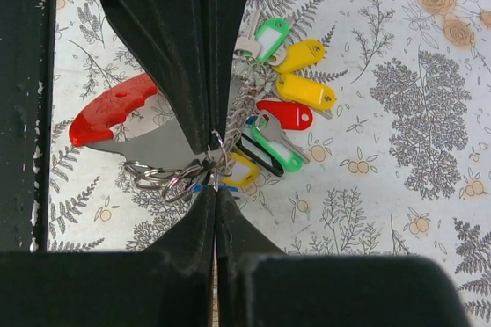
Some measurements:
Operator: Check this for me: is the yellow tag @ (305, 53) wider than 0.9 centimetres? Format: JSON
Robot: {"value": true}
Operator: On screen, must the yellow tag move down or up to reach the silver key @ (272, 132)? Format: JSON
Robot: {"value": "down"}
